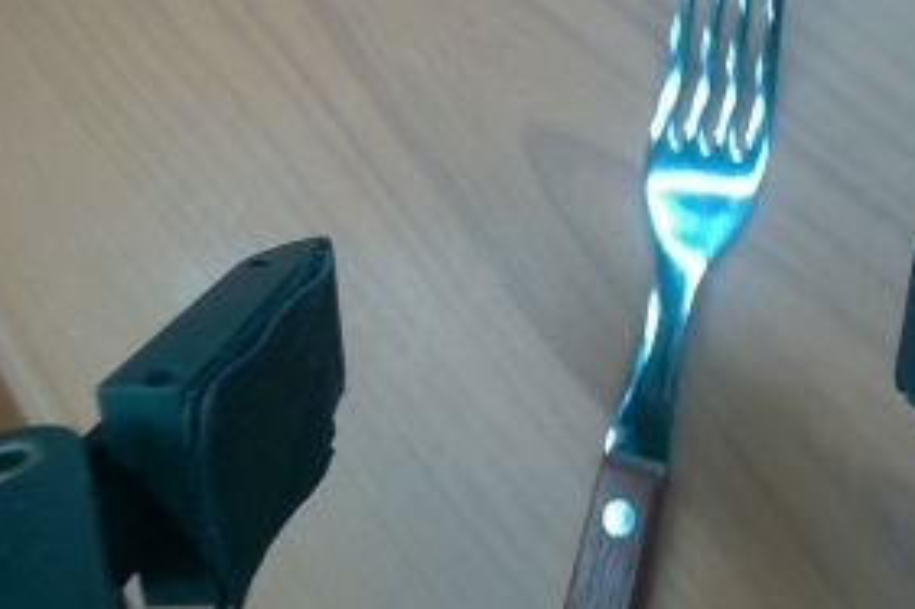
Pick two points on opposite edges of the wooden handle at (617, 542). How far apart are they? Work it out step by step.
Physical span ≈ 1.2 cm
Edge pixels: (585, 535), (648, 550)
Span in the image = √((648 - 585)² + (550 - 535)²) = 65 px
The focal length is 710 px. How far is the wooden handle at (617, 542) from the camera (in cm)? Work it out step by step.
Distance = focal length · physical span / span in the image = 710 · 1.2 / 65 = 13.1 cm
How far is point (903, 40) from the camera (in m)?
0.147
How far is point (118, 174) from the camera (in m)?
0.188
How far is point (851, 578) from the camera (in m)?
0.132
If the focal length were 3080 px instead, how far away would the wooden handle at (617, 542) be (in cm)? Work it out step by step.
Distance = focal length · physical span / span in the image = 3080 · 1.2 / 65 = 56.9 cm
